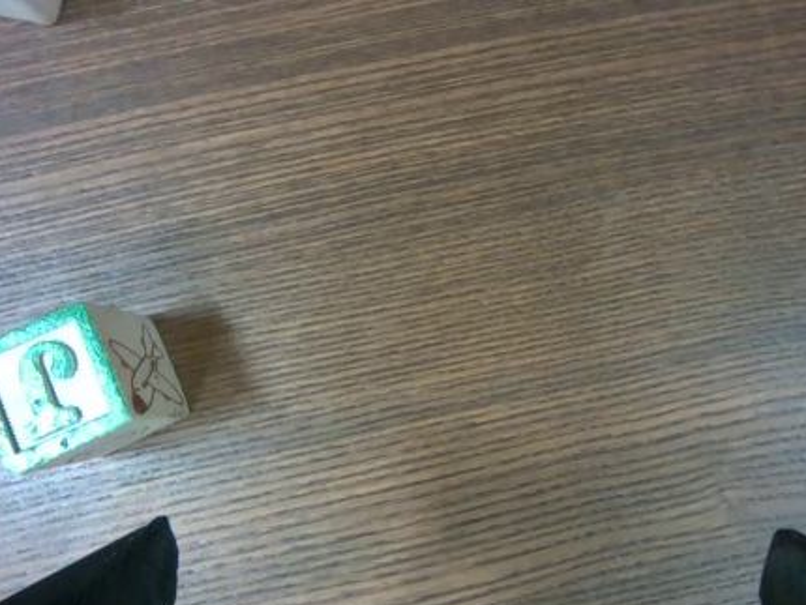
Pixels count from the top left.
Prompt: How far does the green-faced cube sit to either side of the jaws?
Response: Around 3.4 inches left.

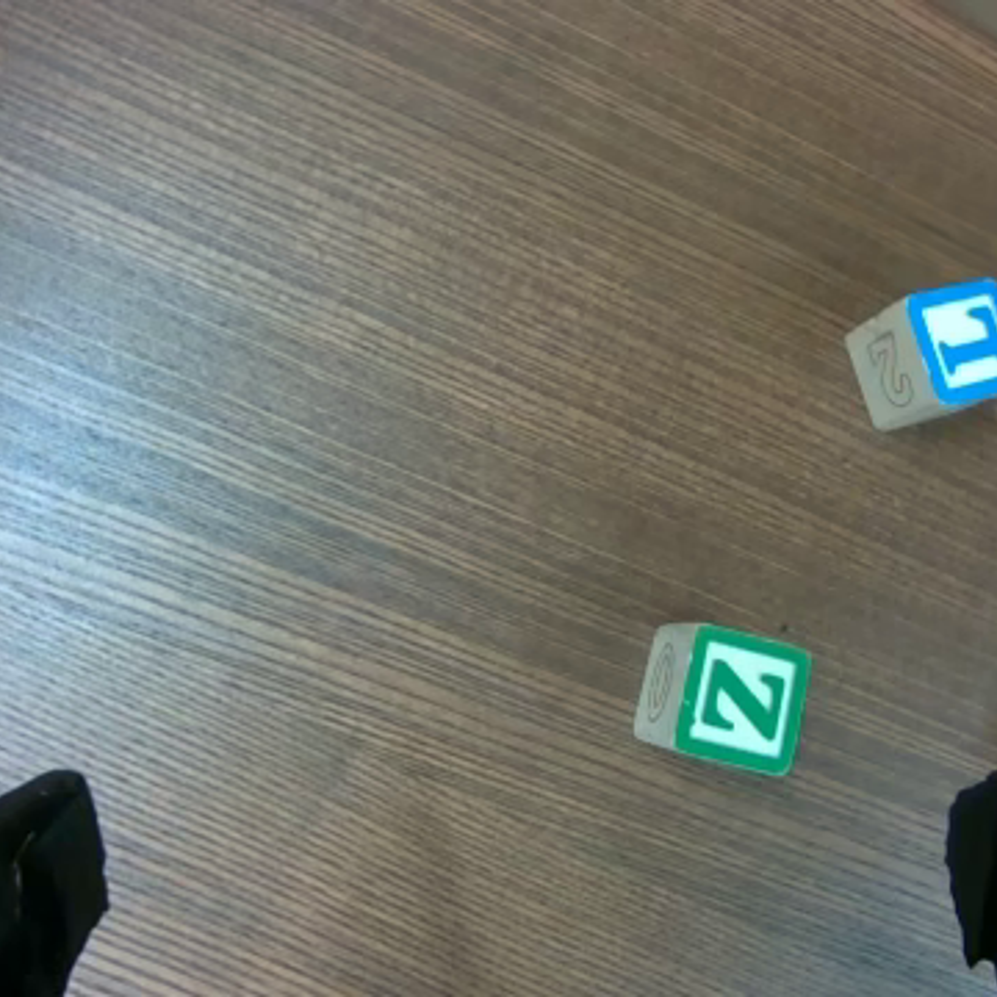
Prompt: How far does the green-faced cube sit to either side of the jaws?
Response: Around 1.6 inches right.

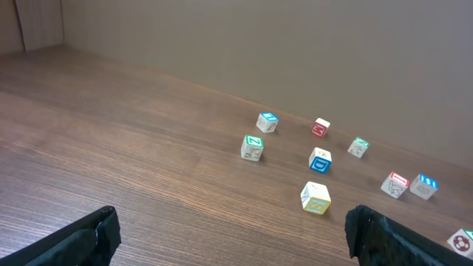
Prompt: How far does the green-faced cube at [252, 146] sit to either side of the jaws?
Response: Around 0.9 inches right.

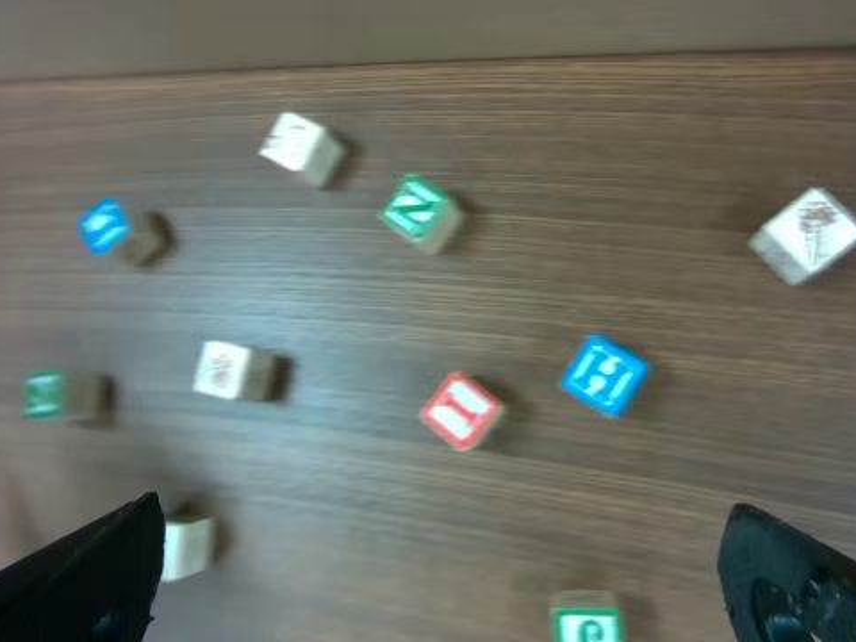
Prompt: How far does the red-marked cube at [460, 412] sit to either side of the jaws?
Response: Around 0.3 inches right.

